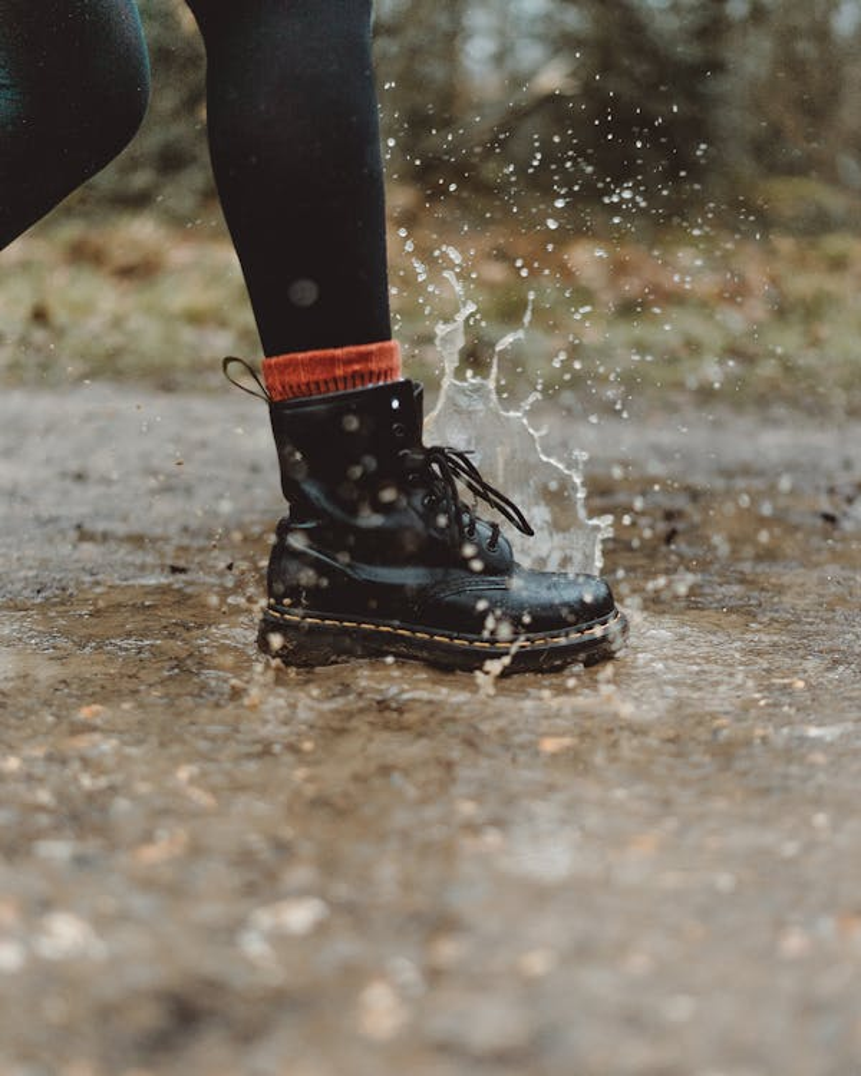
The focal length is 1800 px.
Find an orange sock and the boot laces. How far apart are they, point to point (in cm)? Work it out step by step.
Orange sock: at (330, 370), depth ≈ 132.8 cm
Boot laces: at (449, 494), depth ≈ 139.3 cm
Offset across the image ≈ 12.6 cm
Depth offset = 139.3 − 132.8 = 6.5 cm
Straight-line distance = √(offset across the image² + depth offset²) = √(12.6² + 6.5²) = 14.2 cm
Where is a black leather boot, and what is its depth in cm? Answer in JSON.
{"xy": [409, 550], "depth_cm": 137.9}
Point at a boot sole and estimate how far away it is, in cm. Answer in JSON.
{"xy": [432, 646], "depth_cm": 137.2}
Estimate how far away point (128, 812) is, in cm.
111.3
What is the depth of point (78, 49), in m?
1.382
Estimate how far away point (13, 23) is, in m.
1.353
